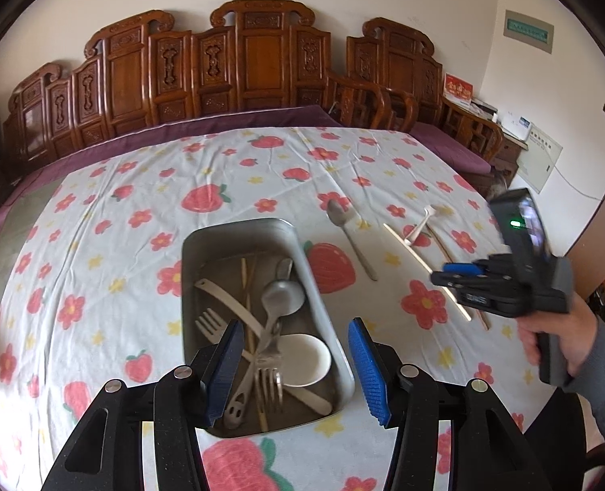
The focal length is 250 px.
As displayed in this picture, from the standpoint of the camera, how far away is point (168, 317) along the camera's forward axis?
23.2cm

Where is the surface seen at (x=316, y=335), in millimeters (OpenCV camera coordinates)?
(14, 89, 234)

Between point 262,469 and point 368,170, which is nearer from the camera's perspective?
point 262,469

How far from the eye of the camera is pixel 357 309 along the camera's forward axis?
263mm

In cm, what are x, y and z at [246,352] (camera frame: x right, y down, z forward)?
(-5.1, 9.8, 20.9)

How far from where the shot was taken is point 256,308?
0.251 m

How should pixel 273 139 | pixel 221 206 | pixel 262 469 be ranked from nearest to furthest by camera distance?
pixel 262 469
pixel 221 206
pixel 273 139

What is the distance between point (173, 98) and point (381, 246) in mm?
1192

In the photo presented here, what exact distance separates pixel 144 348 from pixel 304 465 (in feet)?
0.634

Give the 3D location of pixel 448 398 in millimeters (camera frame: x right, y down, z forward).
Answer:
(51, 51, 62)

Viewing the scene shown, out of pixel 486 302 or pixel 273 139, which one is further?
pixel 273 139

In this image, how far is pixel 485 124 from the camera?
0.972m

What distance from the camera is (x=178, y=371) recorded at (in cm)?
7.0

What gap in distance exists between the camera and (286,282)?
264 mm

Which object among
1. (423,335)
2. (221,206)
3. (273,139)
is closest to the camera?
(423,335)

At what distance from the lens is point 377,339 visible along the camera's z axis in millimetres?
238

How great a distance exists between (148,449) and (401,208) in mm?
482

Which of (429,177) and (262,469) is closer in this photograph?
(262,469)

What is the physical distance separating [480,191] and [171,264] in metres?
1.425

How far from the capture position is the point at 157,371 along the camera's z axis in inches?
7.43

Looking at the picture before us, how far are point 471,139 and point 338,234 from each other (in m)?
1.353

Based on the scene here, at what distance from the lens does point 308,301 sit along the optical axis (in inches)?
9.96

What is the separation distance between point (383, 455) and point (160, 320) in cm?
26.4
